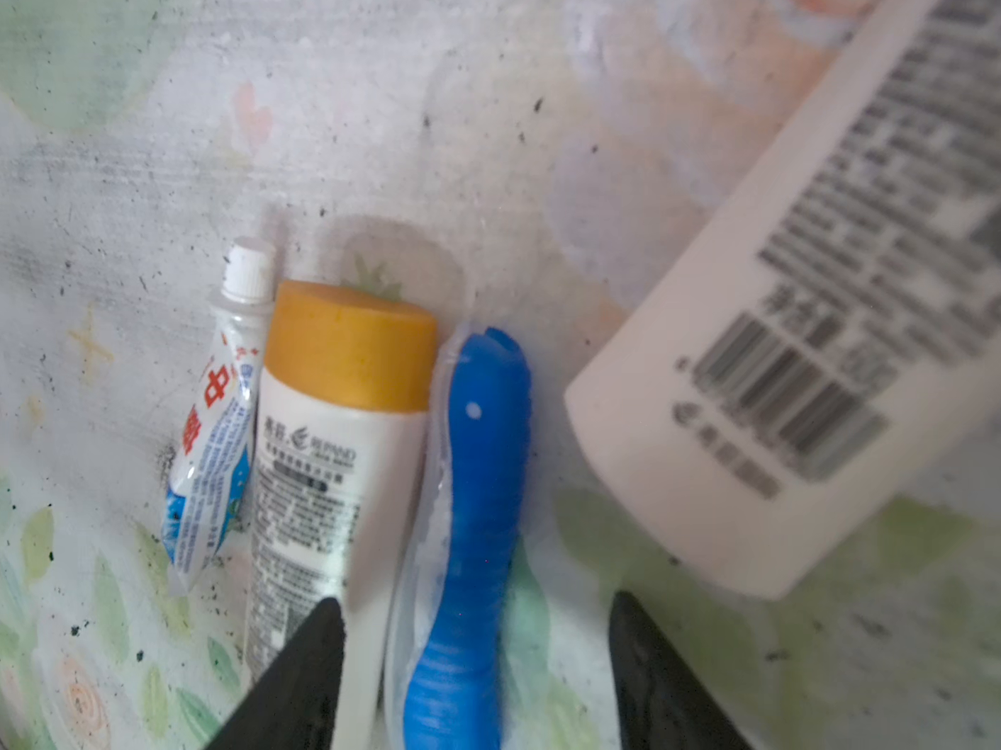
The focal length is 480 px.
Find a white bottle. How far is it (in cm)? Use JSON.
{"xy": [351, 353], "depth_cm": 9.8}
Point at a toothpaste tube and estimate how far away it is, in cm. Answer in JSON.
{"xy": [209, 474], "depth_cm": 13.6}
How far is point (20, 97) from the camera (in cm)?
18.5
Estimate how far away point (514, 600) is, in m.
0.11
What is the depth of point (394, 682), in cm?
10.7
